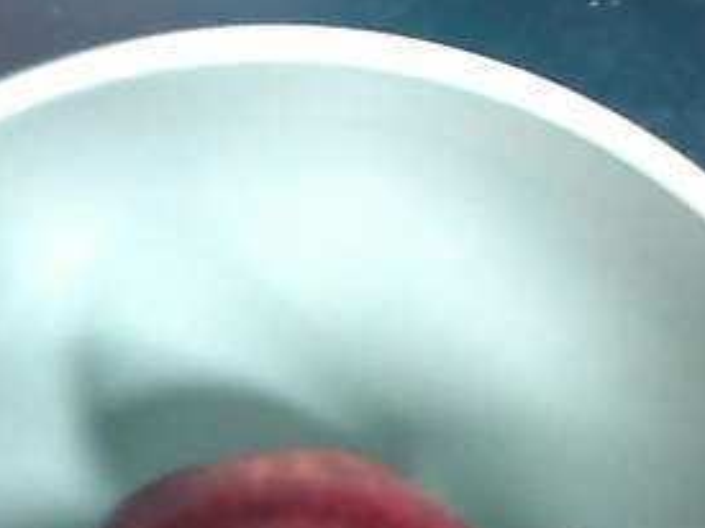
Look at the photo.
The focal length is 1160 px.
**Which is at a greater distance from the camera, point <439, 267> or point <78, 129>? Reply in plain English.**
That's point <439, 267>.

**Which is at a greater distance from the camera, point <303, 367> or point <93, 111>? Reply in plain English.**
That's point <303, 367>.

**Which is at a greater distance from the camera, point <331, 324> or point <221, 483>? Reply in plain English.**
That's point <331, 324>.

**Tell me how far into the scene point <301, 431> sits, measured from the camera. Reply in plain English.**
Roughly 6.3 in from the viewpoint.

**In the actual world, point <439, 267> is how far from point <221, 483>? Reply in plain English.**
Roughly 1.9 in in a straight line.

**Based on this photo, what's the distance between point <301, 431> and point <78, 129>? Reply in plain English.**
Just about 2.3 in.

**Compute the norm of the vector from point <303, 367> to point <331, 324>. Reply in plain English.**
It comes to 0.3 in.

